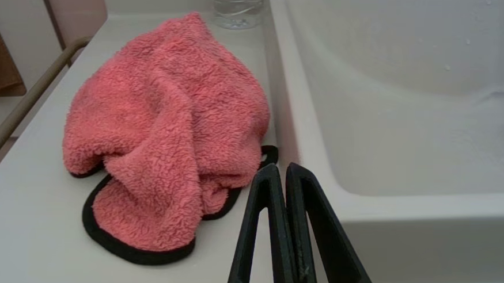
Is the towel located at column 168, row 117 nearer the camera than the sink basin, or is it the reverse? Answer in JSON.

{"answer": "towel"}

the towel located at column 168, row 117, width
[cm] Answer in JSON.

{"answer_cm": 15.1}

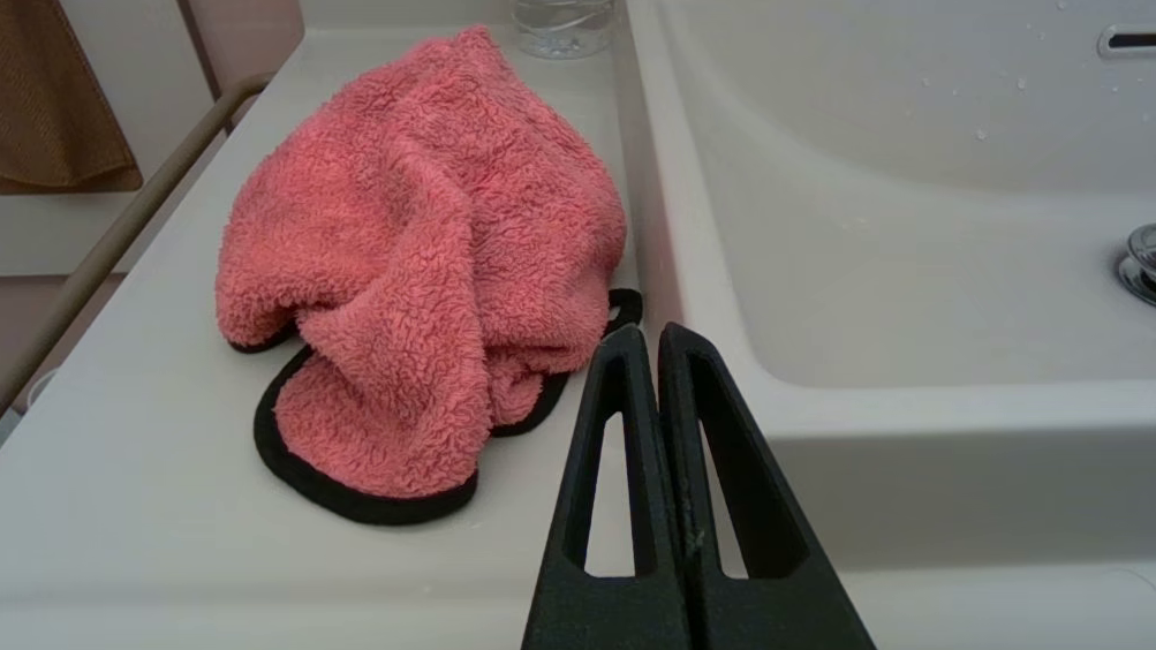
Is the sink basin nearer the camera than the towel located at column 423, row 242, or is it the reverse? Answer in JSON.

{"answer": "towel"}

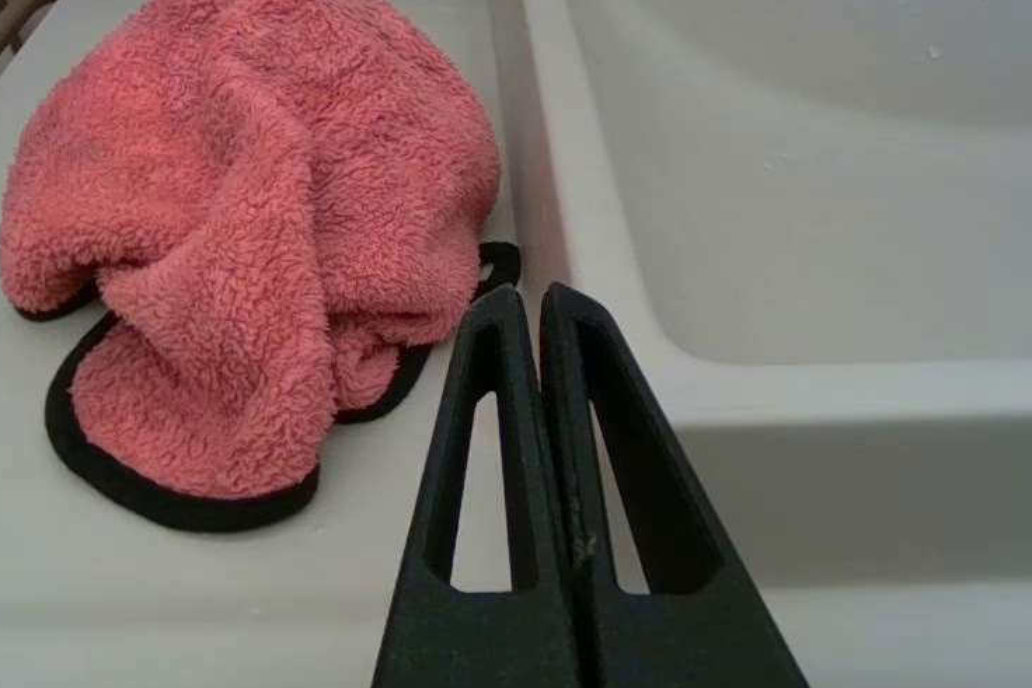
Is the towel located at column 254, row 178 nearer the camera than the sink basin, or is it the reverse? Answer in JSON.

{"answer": "towel"}

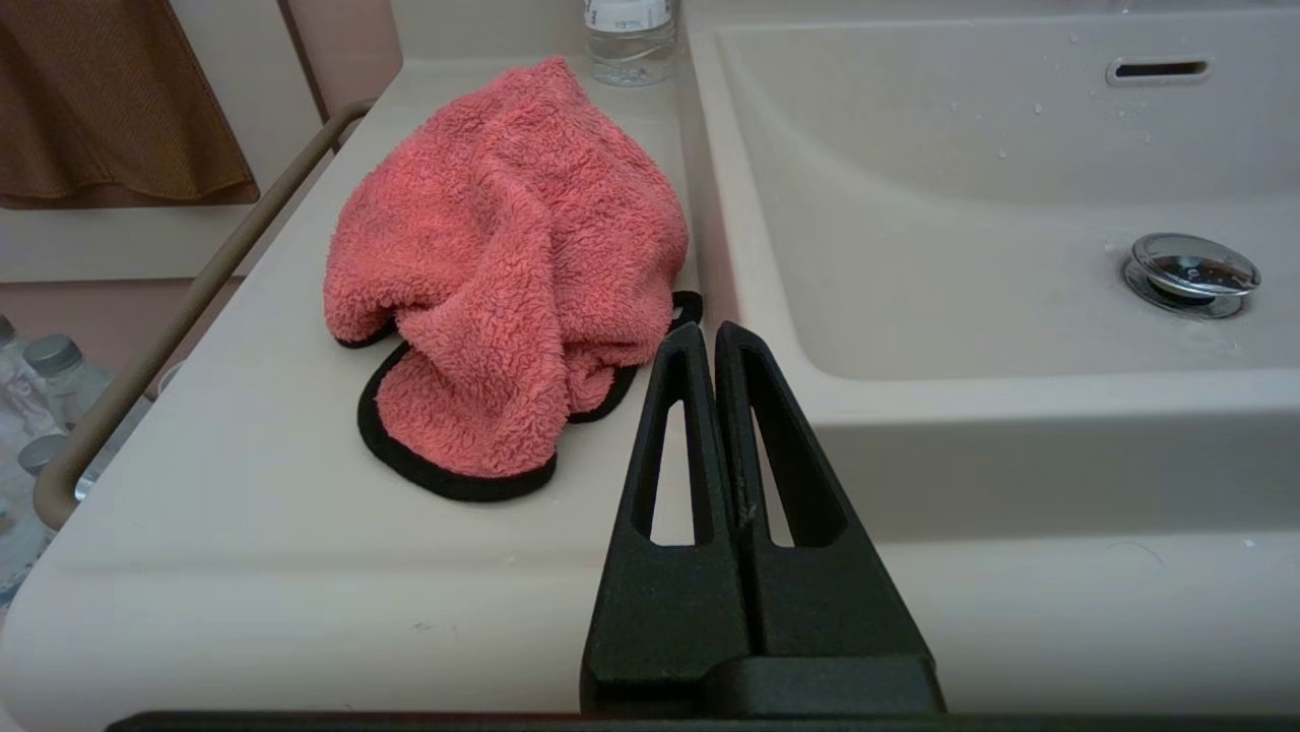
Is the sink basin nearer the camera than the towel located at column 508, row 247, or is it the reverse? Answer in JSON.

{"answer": "towel"}

